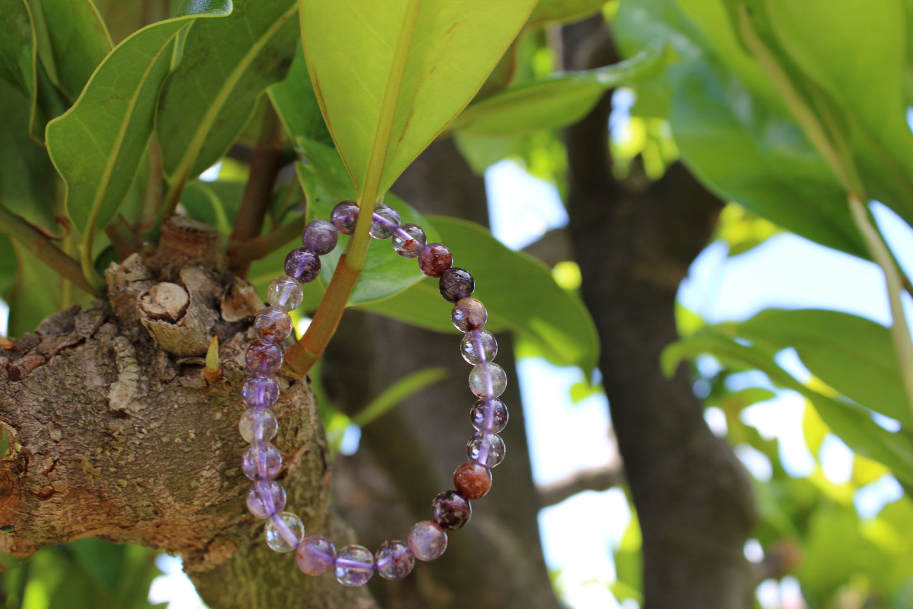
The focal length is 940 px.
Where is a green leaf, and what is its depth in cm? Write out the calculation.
Pixel: (503, 296)
Edge pixels: (426, 278), (596, 336)
Size in the image = √((596 - 426)² + (336 - 278)²) = 180 px
True size ≈ 4.4 cm
Depth = focal length · true size / size in the image = 940 · 4.4 / 180 = 23.0 cm
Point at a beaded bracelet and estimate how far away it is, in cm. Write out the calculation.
Pixel: (268, 393)
Edge pixels: (359, 585), (381, 204)
Size in the image = √((381 - 359)² + (585 - 204)²) = 382 px
True size ≈ 7.0 cm
Depth = focal length · true size / size in the image = 940 · 7.0 / 382 = 17.2 cm
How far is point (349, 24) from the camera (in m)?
0.156
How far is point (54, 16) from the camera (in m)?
0.180
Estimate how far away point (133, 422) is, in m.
0.165
